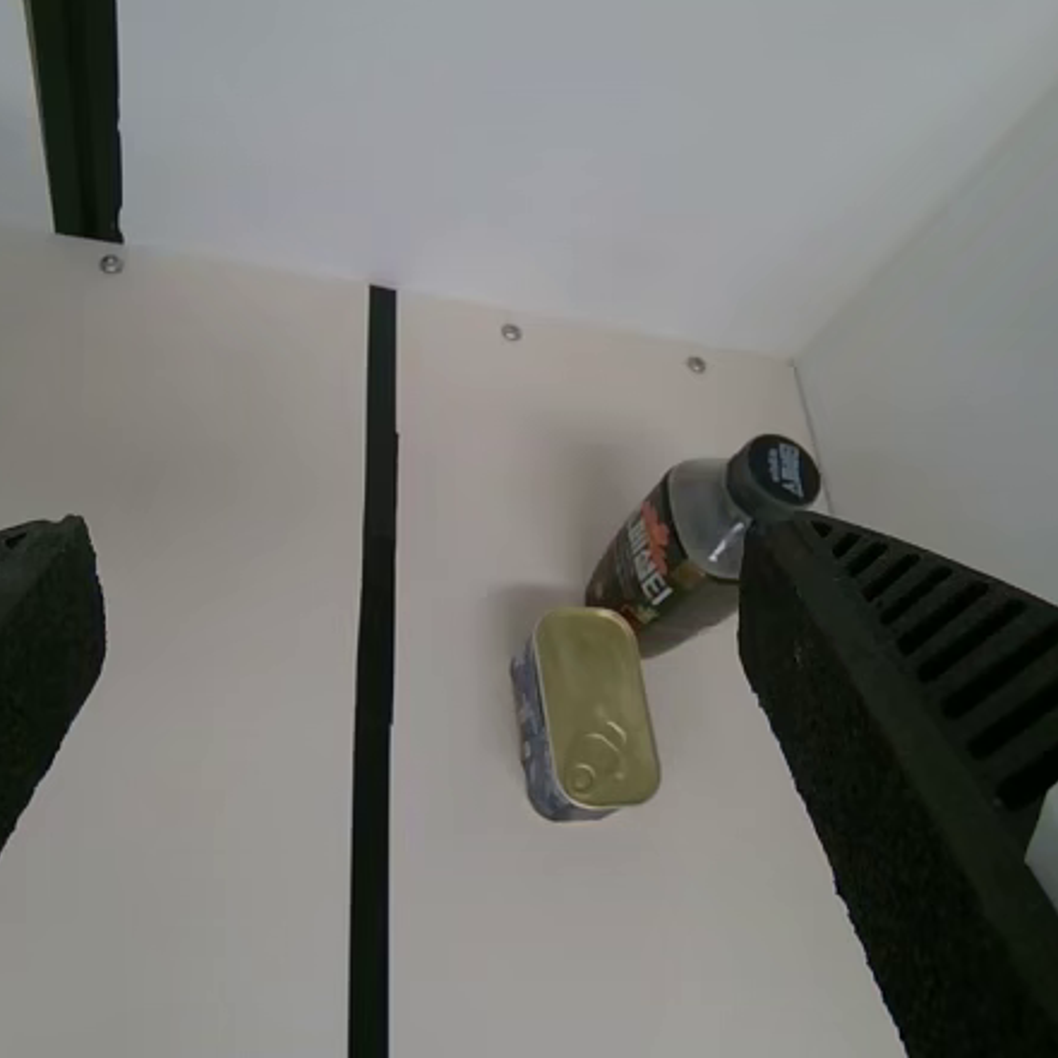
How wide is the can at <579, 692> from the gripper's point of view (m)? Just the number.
0.066

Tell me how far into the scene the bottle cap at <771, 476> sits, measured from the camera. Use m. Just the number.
0.417

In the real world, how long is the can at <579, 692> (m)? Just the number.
0.101

